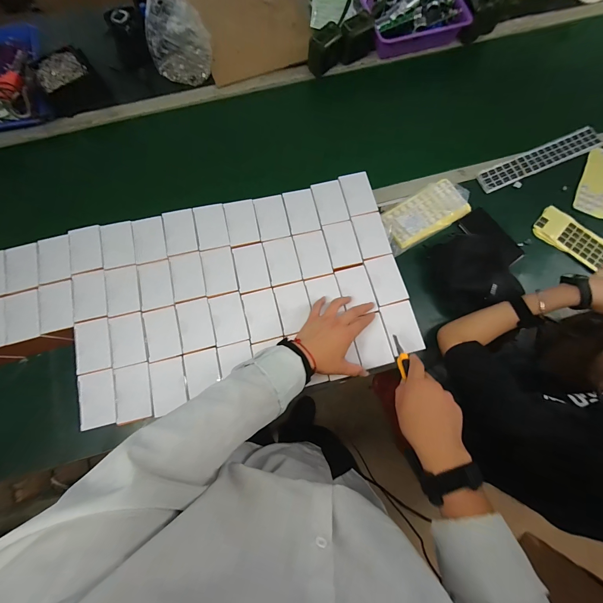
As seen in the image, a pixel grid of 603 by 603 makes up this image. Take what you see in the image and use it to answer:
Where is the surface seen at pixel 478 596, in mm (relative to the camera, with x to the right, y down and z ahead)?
(178, 296, 289)

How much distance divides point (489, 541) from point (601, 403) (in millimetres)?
426

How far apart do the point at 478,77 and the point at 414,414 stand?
130.2 centimetres

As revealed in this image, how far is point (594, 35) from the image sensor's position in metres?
0.938

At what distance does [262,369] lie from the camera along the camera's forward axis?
0.382m

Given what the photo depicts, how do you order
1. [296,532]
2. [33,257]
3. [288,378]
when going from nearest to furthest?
[296,532]
[288,378]
[33,257]

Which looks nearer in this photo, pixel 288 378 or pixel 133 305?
pixel 288 378

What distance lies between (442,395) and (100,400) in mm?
578

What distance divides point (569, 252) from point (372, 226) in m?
0.516

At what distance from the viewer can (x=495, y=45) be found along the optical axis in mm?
1003

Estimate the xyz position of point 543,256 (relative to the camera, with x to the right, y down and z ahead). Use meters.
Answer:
(0.574, -0.106, 0.682)

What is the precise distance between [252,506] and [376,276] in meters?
0.427

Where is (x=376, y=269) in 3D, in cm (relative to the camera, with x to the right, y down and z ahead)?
(15.0, -6.4, 57.6)

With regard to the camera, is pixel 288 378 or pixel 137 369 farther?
pixel 137 369

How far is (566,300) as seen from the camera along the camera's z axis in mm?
489

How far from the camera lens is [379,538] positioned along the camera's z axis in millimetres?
317

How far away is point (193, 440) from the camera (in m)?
0.294

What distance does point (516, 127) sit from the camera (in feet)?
3.743

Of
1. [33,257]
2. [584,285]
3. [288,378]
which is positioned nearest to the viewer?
[288,378]

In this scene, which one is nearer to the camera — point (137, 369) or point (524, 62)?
point (137, 369)

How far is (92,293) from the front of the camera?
1.860ft

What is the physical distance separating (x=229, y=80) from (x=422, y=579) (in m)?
1.136

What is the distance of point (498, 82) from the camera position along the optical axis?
42.05 inches
